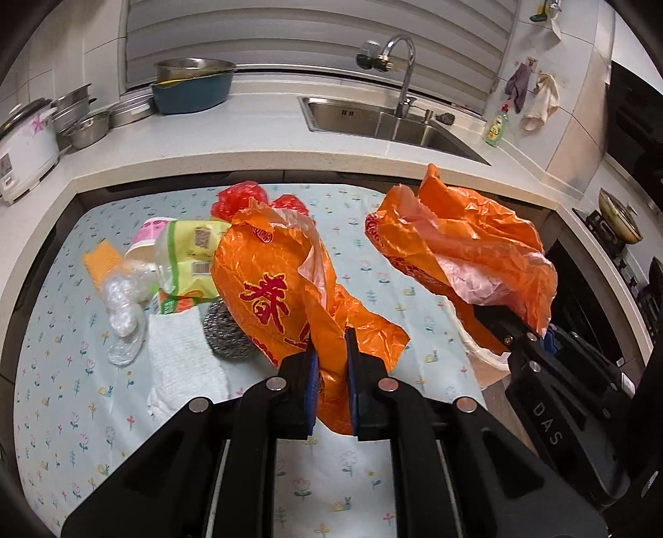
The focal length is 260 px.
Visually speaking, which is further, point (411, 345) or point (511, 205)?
point (511, 205)

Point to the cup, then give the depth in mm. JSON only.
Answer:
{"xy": [145, 244], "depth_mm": 268}

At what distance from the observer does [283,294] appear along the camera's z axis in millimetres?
121

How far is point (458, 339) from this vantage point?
11.61 inches

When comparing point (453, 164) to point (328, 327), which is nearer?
point (328, 327)

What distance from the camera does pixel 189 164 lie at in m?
0.392

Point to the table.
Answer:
(58, 414)

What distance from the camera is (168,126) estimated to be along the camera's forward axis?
19.05 inches

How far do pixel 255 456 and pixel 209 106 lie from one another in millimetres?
830

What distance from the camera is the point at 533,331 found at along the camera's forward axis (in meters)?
0.101

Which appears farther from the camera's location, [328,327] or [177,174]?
[177,174]

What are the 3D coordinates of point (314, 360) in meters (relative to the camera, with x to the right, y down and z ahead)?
(-0.007, 0.035, 0.093)

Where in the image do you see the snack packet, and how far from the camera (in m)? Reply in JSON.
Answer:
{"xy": [190, 257], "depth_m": 0.258}

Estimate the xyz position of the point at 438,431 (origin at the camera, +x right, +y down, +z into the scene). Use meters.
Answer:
(0.032, 0.050, 0.062)

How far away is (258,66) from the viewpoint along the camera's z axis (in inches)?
27.78

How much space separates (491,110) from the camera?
0.917 meters

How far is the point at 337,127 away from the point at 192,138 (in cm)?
57.7

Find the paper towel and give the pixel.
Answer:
(182, 364)

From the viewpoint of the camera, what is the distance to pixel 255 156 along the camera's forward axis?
0.419 m

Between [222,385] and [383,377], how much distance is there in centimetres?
18.5

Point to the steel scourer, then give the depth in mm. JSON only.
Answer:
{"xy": [226, 335], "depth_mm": 219}

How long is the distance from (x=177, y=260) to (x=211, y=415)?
9.52 inches
